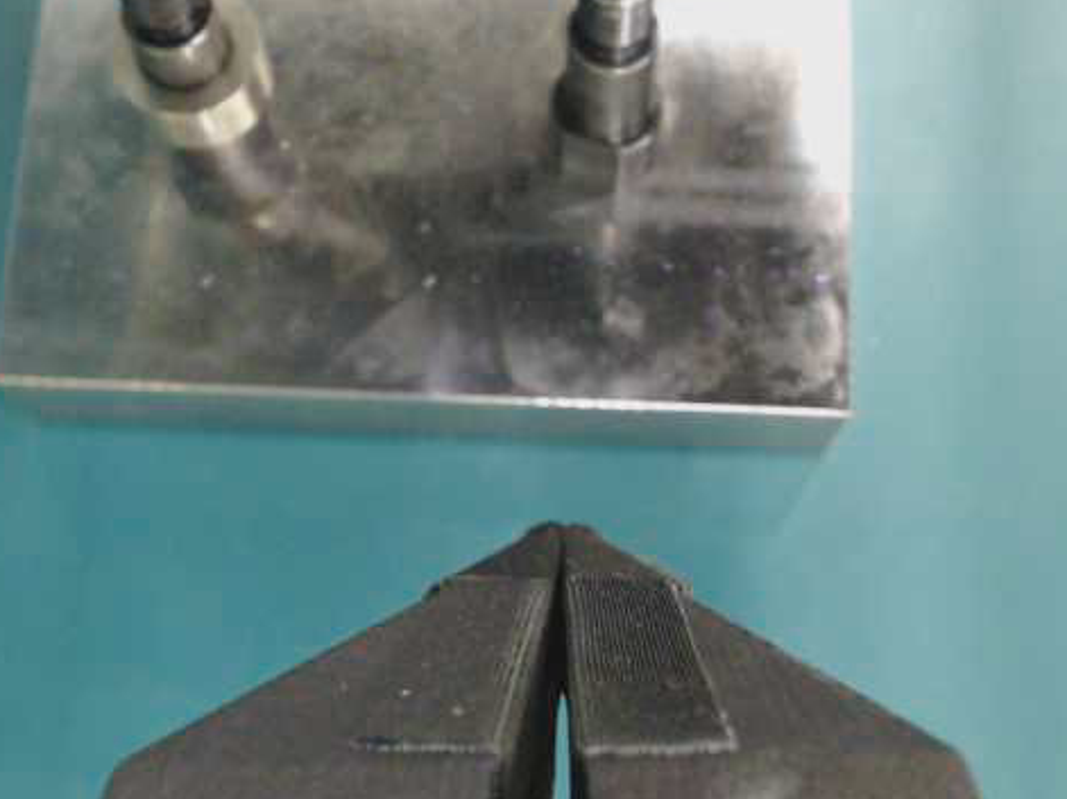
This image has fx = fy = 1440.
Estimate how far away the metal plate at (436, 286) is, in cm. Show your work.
True size ≈ 14.4 cm
Edges: (18, 201), (847, 209)
Size in the image = sqrt((847 - 18)^2 + (209 - 201)^2) = 829 px
Distance = focal length * true size / size in the image = 1440 * 14.4 / 829 = 25.0 cm
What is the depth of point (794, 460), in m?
0.262
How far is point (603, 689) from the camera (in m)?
0.101
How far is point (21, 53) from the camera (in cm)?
27.8
